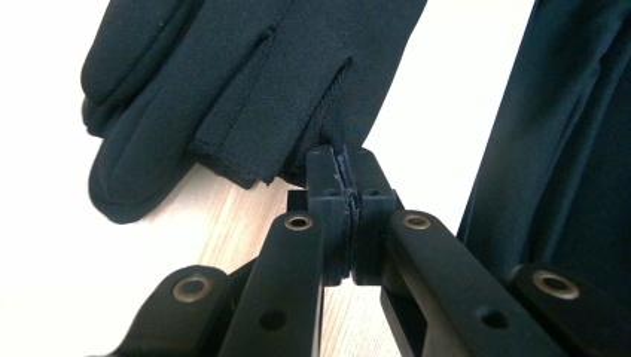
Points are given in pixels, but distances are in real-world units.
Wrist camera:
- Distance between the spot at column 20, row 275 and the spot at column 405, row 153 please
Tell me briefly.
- About 170mm.
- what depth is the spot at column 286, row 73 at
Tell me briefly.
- Maybe 124mm.
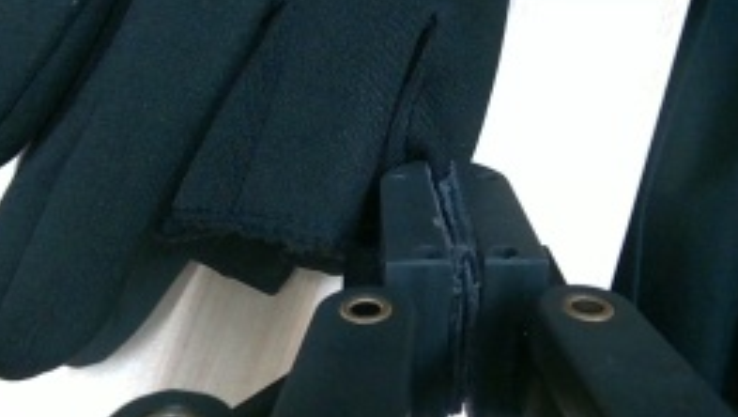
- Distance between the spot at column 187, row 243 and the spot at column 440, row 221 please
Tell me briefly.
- About 82mm.
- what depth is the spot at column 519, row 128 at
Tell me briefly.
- Maybe 182mm.
